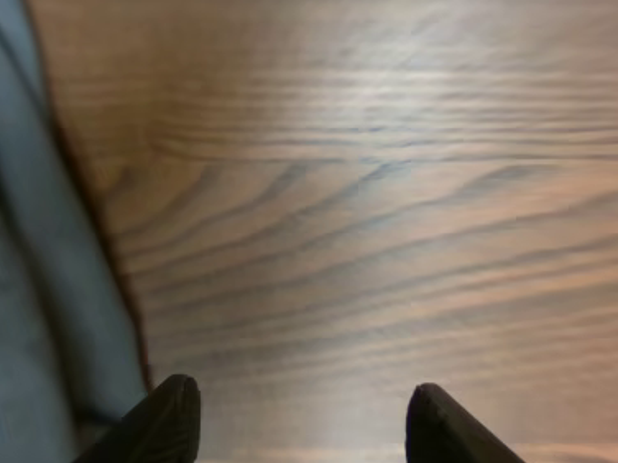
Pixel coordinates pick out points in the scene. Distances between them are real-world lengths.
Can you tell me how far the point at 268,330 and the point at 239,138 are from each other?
77 millimetres

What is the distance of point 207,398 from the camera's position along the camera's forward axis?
221 mm

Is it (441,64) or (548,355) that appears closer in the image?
(441,64)

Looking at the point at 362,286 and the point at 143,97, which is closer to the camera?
the point at 143,97

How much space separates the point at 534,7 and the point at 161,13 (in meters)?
0.13

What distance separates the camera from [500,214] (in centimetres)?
20.8

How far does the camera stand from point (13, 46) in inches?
7.31

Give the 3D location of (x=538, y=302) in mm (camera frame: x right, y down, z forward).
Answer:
(93, 29, 217)

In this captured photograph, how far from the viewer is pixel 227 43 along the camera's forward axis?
0.19 metres

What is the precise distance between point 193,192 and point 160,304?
4.7cm

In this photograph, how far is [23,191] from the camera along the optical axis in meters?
0.20

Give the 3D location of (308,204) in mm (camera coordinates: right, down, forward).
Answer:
(0, -10, 204)

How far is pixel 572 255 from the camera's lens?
21.3 cm

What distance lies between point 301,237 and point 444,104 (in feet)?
0.24

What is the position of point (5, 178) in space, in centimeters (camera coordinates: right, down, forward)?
(-11.1, -2.0, 19.4)

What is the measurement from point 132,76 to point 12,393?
133 millimetres

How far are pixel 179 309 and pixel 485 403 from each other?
13.3cm

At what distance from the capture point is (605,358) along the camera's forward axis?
22.5 centimetres

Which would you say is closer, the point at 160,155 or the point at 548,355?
the point at 160,155

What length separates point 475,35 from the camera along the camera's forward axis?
0.627ft

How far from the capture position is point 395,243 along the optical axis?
20.9cm
